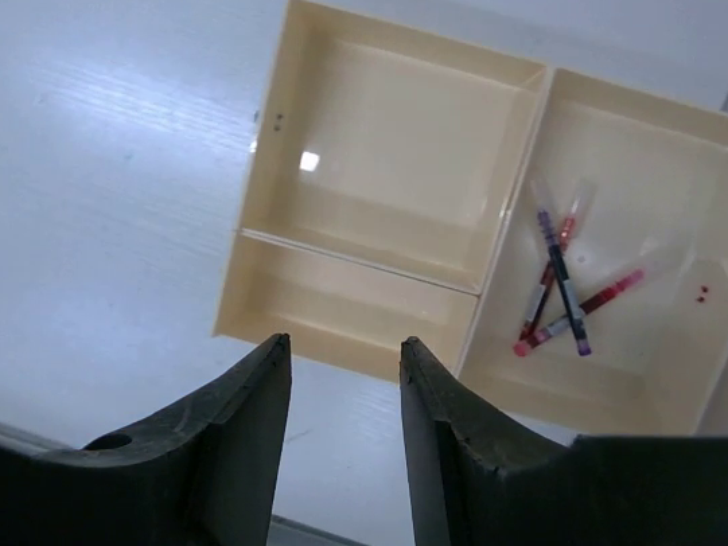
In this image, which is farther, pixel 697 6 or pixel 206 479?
pixel 697 6

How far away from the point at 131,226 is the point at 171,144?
2.88 inches

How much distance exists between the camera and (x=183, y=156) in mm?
407

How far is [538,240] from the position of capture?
40.1cm

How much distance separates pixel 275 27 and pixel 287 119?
0.069 metres

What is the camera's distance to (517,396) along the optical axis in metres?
0.393

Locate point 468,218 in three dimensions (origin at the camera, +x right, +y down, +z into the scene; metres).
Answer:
(0.080, -0.041, 0.402)

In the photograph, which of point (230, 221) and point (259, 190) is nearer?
point (259, 190)

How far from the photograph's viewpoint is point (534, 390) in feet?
1.358

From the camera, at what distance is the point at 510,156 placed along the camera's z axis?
13.78 inches

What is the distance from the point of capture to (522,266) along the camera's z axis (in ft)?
1.329

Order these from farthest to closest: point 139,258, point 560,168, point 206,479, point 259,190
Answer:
point 139,258, point 560,168, point 259,190, point 206,479

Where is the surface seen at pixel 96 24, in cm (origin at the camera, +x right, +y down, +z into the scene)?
(-20.0, -18.6, 39.3)

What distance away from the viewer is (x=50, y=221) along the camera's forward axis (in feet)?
1.380

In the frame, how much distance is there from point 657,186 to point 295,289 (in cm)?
28.5

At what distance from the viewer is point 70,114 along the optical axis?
405 mm

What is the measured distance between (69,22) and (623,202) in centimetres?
43.7
